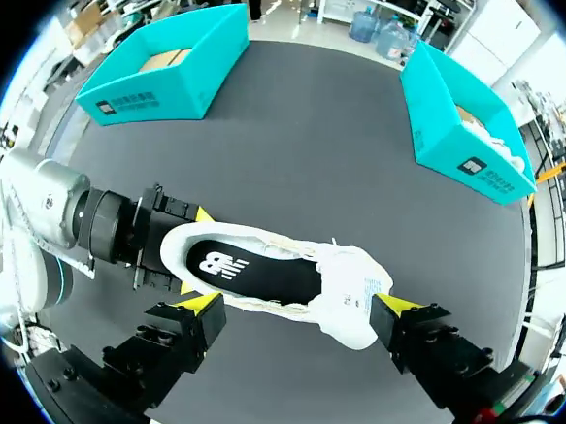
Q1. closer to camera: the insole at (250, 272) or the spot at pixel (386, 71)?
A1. the insole at (250, 272)

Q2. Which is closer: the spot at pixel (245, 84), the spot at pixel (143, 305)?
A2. the spot at pixel (143, 305)

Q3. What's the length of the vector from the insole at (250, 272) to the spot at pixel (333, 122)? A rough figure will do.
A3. 12 inches

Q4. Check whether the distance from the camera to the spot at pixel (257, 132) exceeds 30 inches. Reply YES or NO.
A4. NO

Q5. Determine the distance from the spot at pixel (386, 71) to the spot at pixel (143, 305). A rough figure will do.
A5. 30 inches

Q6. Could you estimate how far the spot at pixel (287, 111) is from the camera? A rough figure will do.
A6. 14 inches

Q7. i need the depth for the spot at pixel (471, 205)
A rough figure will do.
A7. 12 inches

